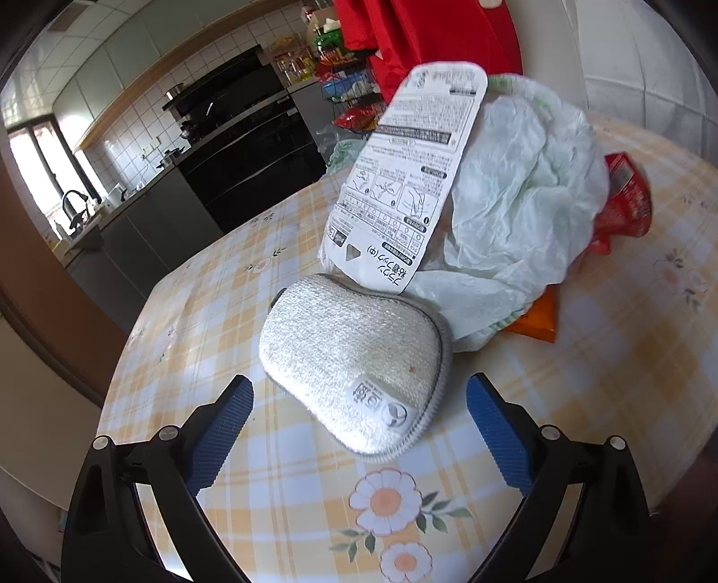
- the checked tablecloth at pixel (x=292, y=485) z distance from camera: 0.139 m.
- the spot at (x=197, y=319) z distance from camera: 0.324 m.
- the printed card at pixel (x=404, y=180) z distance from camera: 0.158 m.
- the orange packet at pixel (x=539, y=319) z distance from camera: 0.142 m.
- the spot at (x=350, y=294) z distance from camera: 0.174 m.
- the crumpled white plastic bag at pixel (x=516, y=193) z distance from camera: 0.103 m.
